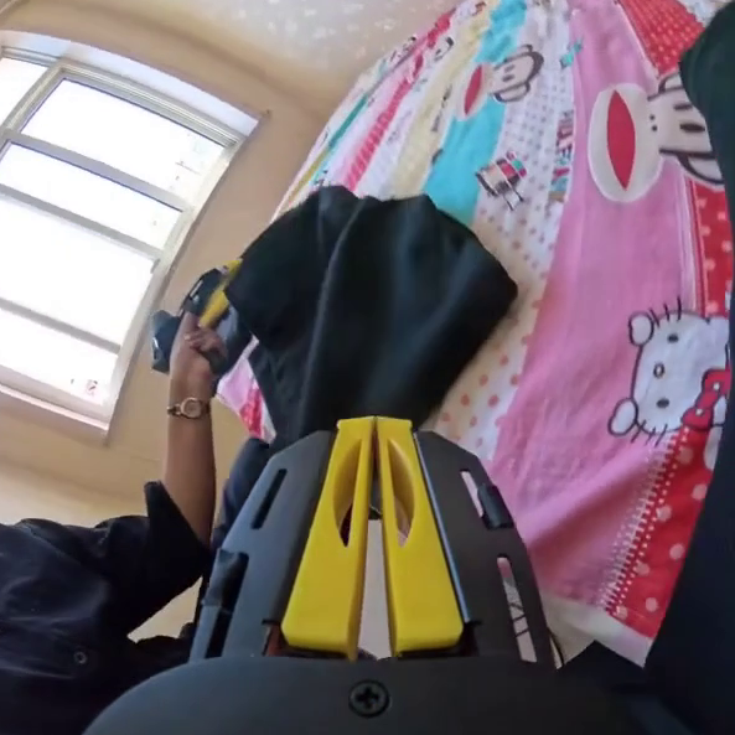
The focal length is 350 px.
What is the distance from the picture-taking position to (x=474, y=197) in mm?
394

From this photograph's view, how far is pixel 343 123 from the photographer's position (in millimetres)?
1180

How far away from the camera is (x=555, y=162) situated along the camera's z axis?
31.4cm

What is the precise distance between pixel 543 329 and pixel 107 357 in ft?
6.52

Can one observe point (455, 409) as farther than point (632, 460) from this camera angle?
Yes

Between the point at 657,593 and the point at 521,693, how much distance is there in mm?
166

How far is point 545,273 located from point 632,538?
0.21 metres

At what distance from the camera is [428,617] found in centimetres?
5.4

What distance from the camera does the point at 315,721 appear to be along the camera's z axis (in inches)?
1.28

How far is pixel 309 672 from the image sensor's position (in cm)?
4.0

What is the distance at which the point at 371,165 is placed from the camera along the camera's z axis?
28.35 inches

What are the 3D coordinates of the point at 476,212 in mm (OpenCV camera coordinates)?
(124, -184, 380)

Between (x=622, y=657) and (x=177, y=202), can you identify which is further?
(x=177, y=202)

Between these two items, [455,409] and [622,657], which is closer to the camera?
[622,657]

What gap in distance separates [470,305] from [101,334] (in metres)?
1.95

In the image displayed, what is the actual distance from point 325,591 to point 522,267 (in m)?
0.31

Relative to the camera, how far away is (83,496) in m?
1.25

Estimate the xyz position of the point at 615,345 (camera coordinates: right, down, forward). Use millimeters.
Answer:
(157, -20, 189)

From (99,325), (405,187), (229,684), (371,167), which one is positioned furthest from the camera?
(99,325)

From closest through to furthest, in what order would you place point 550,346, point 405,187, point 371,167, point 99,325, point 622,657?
point 622,657 < point 550,346 < point 405,187 < point 371,167 < point 99,325

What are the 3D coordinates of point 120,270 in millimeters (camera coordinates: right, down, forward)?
(-1308, -570, 1584)

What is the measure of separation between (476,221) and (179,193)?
2000mm

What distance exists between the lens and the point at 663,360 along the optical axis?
0.16 metres
